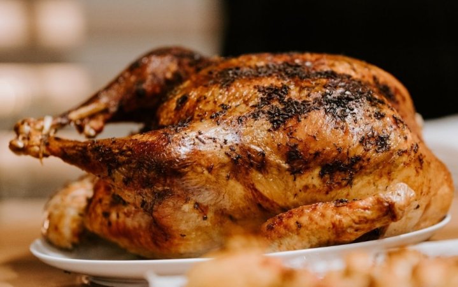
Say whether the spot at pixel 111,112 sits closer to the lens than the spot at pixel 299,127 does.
No.

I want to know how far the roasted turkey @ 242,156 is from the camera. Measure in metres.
0.750 m.

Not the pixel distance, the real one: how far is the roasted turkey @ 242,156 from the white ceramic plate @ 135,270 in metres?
0.140 m.

